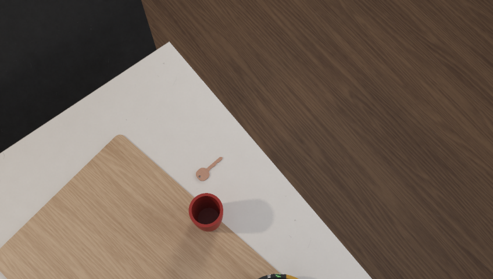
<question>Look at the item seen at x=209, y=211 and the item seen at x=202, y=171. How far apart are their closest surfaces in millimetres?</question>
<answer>42 mm</answer>
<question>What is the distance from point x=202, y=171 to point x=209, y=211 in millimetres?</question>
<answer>68 mm</answer>
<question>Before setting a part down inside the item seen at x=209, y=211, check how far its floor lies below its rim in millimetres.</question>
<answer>71 mm</answer>
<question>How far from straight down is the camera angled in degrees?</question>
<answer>19 deg</answer>
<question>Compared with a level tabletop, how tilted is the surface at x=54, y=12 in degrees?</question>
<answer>90 deg</answer>
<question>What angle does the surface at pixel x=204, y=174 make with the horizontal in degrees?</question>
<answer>1 deg</answer>
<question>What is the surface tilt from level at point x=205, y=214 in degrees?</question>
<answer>0 deg</answer>
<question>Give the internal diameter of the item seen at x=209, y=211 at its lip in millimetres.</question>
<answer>41 mm</answer>
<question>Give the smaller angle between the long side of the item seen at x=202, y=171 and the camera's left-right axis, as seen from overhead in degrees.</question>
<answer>43 deg</answer>
